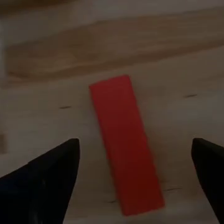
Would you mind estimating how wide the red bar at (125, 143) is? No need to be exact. I'd say 1 in.
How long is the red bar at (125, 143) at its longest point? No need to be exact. About 3 in.
